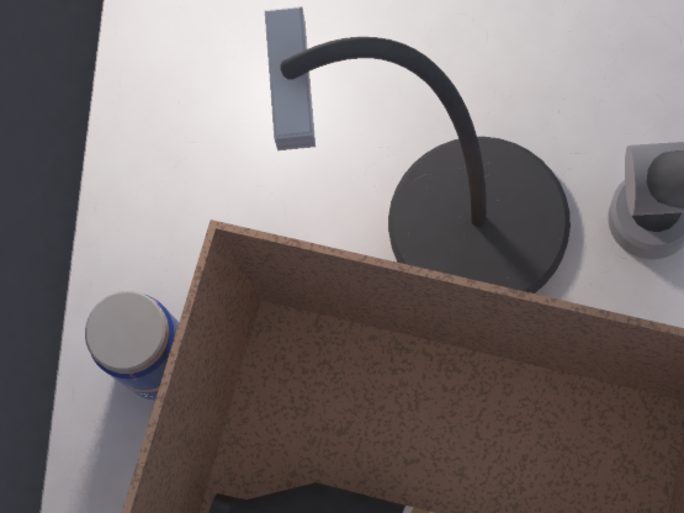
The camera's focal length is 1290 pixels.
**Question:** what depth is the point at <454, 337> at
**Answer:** Approximately 110.9 centimeters

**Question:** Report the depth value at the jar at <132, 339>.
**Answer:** Approximately 104.5 centimeters

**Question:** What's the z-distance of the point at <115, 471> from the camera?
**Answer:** Approximately 114.5 centimeters

